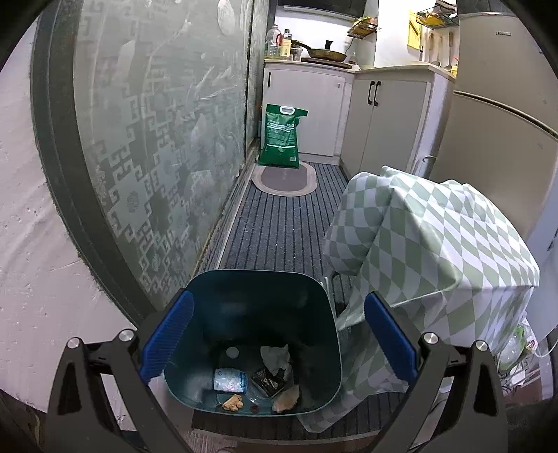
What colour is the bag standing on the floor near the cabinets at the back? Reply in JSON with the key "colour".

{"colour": "green"}

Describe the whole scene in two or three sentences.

The view looks down a narrow room with a dark striped floor, with a patterned translucent panel on the left and a table draped in a checked cloth on the right. A dark round bin holding a few bits of rubbish sits in the foreground between two blue-padded gripper fingers. At the back are pale cabinets with a pan and bottles on top, and a green bag stands on the floor by a grey mat.

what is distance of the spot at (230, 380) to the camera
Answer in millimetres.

396mm

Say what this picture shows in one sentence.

A gripper with blue-padded fingers is held above a dark round bin with some small items in it, next to a table with a checked cloth.

